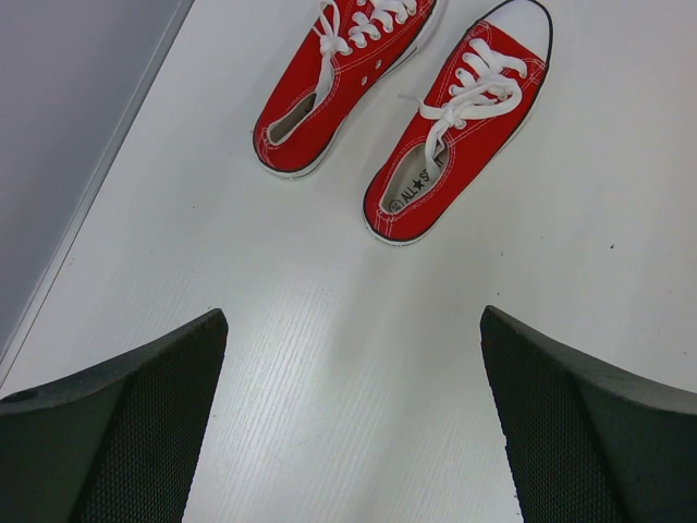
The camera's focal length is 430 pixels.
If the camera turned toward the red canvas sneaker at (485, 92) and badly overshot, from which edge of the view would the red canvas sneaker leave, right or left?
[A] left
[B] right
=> A
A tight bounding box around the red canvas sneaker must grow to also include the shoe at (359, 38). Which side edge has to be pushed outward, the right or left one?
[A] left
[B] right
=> A
